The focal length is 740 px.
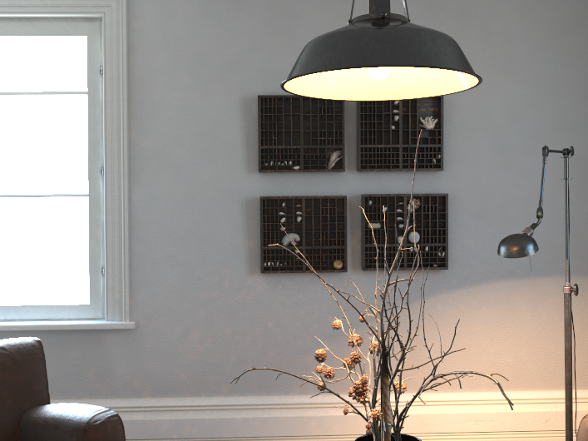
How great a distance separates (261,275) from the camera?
4.03 metres

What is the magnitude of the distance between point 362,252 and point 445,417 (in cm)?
101

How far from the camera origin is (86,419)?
116 inches

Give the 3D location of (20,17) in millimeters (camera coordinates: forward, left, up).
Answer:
(4020, 1486, 1105)

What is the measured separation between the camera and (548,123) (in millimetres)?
4057

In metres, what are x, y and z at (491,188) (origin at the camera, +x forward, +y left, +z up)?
(4.06, -1.09, 0.18)

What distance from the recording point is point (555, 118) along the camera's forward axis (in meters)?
4.06

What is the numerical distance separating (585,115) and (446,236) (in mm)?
1041

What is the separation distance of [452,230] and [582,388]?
3.73 ft

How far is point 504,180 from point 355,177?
82 centimetres

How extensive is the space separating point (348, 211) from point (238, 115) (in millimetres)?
801

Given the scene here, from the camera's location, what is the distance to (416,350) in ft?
13.3

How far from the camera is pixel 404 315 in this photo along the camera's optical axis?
13.3ft

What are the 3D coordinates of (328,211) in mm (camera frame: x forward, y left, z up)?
(3960, -183, 47)

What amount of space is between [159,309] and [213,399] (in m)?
0.57

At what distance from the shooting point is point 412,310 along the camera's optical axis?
405 centimetres

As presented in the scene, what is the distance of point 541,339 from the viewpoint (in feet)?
13.3

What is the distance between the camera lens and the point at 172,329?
402cm
